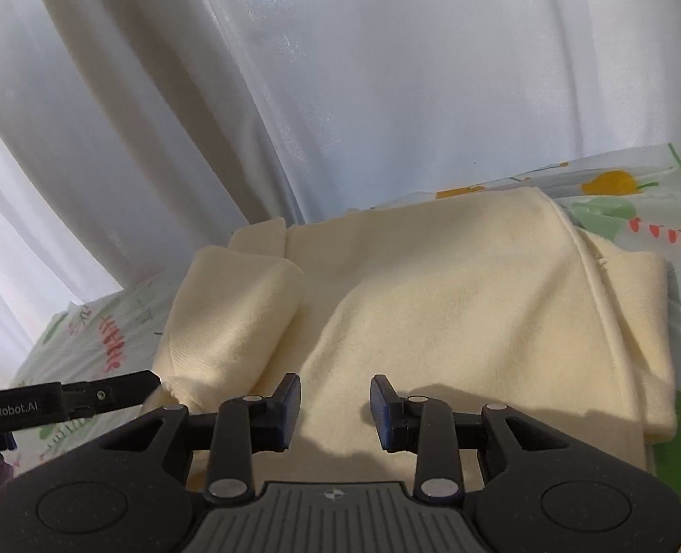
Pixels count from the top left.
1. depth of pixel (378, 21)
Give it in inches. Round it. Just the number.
10
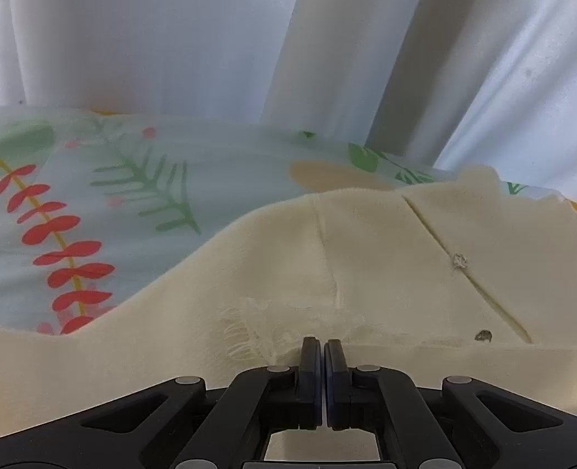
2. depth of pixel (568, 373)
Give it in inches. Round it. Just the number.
7
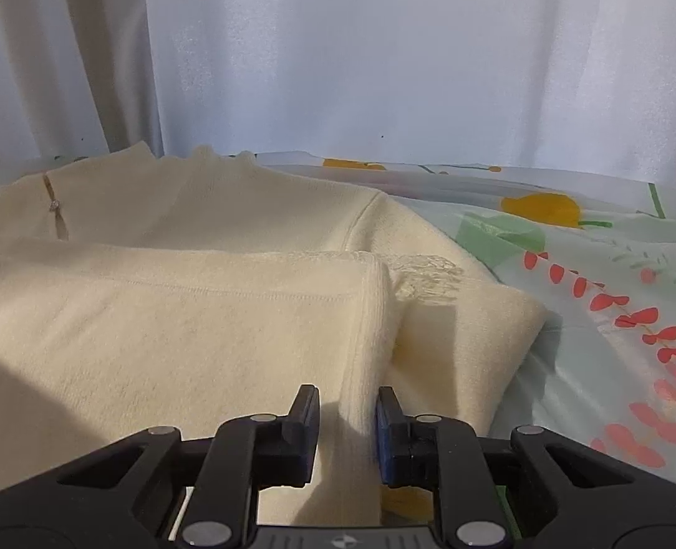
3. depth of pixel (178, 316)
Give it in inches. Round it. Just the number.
8
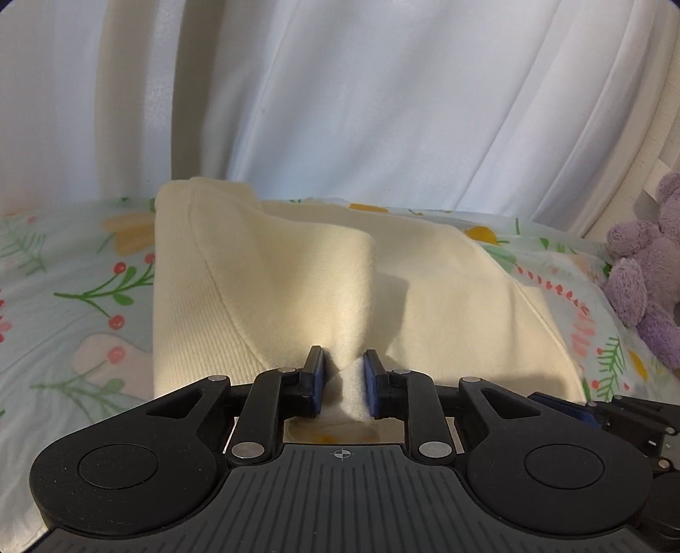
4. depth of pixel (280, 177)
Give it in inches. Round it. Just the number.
13
